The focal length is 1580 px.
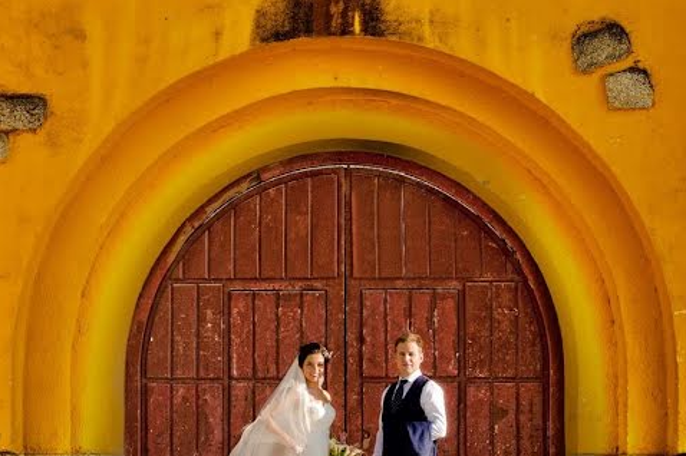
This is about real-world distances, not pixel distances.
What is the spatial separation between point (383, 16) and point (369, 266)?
148 cm

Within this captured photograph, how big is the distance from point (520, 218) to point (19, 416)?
3.00 m

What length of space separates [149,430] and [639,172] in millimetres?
3135

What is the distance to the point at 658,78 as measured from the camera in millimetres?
8546

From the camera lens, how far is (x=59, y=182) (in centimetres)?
856

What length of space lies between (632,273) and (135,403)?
9.56ft

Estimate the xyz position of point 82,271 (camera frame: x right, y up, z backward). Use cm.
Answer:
(-145, -24, -881)

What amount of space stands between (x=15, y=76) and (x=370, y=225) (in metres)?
2.19

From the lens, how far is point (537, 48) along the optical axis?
8.56 m

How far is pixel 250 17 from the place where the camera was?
8.61 metres

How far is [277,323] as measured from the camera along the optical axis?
9.13 m

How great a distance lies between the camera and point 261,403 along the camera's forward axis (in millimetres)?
9085

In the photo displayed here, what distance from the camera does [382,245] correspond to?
9.17 metres

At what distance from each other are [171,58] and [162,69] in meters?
0.08

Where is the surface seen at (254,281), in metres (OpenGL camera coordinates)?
(-0.51, -0.31, -9.15)

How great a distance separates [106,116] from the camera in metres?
8.56

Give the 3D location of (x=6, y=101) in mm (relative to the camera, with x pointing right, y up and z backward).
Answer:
(-1826, 689, -8587)

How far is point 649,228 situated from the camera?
8475 mm
